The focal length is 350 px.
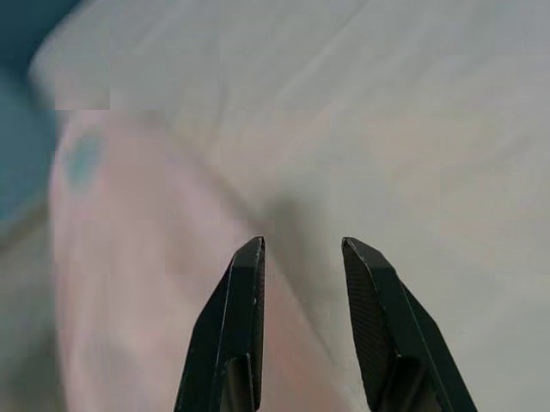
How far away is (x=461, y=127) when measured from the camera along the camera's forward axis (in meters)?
0.241

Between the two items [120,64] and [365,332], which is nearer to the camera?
[365,332]

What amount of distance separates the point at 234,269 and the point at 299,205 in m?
0.193

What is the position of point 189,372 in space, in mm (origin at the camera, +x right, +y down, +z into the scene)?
(-16, 33, 65)

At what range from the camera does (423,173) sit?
0.239 m

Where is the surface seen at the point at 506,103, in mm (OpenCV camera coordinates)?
(160, -68, 240)

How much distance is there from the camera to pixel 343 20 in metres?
0.324

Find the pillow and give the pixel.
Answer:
(130, 257)

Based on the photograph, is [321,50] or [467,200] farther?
[321,50]

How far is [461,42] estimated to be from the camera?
0.273 m

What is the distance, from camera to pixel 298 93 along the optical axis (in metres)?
0.297

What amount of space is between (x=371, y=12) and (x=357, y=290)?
0.306m

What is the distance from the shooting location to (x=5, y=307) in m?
0.874

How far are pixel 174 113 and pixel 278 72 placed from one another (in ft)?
0.396

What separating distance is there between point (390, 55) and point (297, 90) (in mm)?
80

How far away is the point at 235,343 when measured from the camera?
0.069m

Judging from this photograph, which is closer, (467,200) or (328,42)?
(467,200)

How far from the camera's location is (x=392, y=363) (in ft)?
0.227
